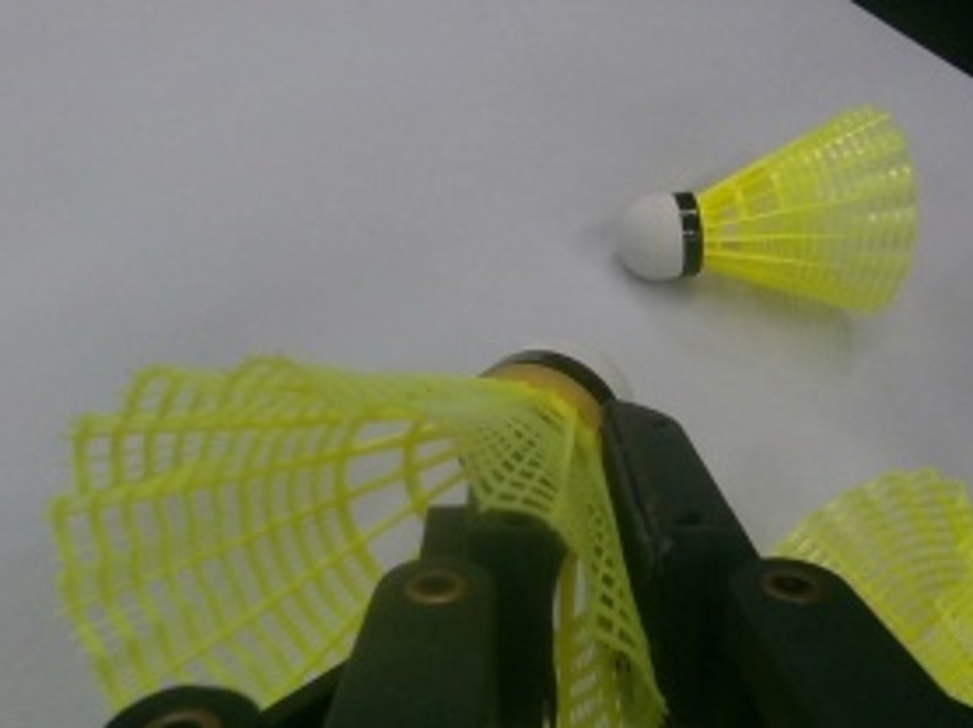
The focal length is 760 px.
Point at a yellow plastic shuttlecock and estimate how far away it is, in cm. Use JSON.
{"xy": [803, 222], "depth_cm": 22.9}
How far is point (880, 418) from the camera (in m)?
0.24
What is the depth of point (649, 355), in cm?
23.2
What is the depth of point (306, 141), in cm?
25.6
